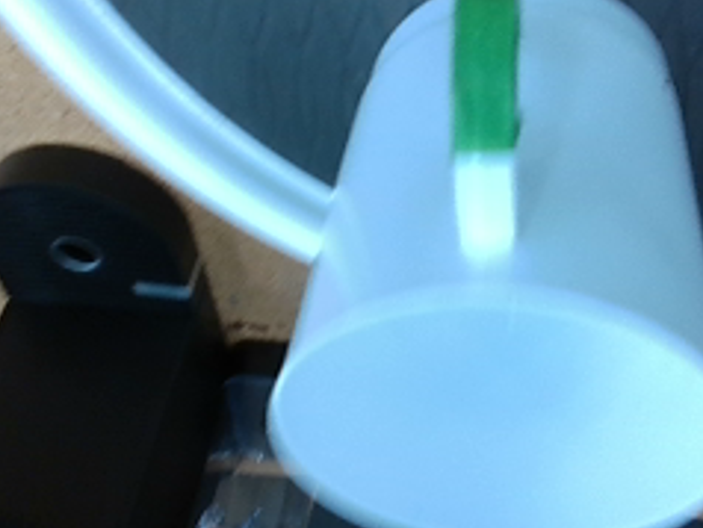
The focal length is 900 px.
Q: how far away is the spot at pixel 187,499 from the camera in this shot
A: Approximately 56 centimeters.
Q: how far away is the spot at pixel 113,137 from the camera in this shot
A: Approximately 48 centimeters.
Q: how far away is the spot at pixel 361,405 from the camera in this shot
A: Approximately 17 centimeters.
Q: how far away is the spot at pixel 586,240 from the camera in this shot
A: Approximately 12 centimeters.
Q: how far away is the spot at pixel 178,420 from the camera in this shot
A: Approximately 54 centimeters.
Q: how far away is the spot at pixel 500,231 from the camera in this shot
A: Approximately 12 centimeters.
